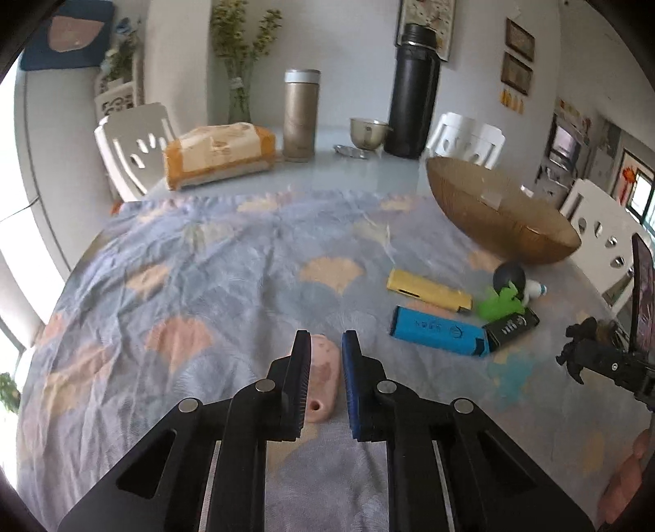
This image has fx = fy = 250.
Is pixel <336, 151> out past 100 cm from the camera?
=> No.
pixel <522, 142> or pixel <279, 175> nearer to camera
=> Pixel <279, 175>.
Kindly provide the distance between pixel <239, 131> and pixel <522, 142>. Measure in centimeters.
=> 159.9 cm.
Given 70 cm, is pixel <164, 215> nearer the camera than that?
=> Yes.
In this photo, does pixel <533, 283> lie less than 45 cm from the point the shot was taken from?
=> Yes.
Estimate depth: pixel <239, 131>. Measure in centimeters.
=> 37.9 cm.
